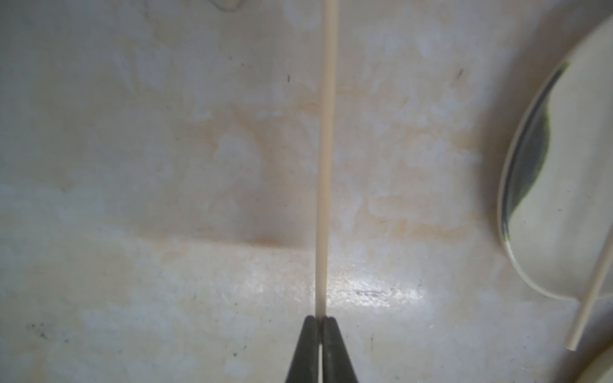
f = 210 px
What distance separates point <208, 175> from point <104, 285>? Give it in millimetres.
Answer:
about 79 mm
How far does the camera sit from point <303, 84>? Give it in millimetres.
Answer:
about 102 mm
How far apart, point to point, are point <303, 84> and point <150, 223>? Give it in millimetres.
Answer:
about 101 mm
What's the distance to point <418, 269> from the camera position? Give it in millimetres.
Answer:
about 135 mm
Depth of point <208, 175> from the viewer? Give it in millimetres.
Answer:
about 107 mm
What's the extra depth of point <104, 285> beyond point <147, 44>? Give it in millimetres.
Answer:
about 23 mm
